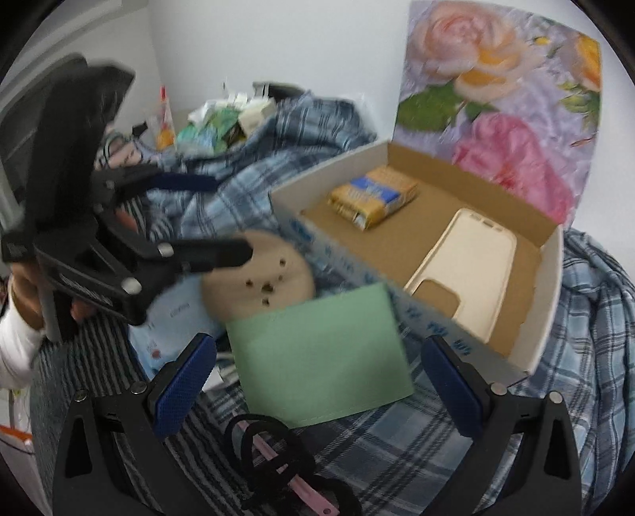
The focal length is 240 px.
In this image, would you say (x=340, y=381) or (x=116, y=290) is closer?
(x=116, y=290)

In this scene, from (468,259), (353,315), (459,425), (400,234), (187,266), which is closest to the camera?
(459,425)

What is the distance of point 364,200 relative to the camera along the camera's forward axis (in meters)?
0.222

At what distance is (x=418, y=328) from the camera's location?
14.3 cm

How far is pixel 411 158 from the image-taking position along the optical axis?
26.3 cm

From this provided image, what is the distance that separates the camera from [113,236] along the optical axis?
8.9 centimetres

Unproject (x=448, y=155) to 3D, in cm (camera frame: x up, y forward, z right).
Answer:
(15.2, 27.8, 18.2)

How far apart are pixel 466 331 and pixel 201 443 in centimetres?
15.9

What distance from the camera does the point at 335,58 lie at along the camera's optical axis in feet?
1.229

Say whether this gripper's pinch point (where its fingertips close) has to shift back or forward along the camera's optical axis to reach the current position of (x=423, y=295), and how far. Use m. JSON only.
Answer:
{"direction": "forward", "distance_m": 0.038}

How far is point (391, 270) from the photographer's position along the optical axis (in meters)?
0.188

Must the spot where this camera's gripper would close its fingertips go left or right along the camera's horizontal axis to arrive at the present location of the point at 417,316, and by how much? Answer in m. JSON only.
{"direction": "right", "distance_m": 0.060}

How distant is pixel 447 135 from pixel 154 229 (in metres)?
0.391

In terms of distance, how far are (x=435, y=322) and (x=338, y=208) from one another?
0.150 metres

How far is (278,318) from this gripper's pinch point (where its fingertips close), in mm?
24

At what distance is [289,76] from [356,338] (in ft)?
2.178

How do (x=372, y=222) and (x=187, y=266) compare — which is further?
(x=372, y=222)

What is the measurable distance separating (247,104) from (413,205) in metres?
0.454

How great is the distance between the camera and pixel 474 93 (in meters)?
0.205

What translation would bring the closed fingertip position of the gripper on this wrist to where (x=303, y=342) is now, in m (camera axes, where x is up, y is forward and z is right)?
(-0.005, -0.002, -0.009)

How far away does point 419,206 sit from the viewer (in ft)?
0.777

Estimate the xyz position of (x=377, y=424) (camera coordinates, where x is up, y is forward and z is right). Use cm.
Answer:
(-9.0, 11.4, 3.4)

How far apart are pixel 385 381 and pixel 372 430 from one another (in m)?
0.031

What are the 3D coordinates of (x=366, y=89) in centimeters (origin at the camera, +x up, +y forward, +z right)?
(34.4, 38.2, 9.7)

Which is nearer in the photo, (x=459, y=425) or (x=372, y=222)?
(x=459, y=425)

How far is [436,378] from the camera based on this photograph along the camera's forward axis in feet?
0.290

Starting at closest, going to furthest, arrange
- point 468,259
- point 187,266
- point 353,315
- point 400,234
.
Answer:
point 187,266, point 353,315, point 468,259, point 400,234
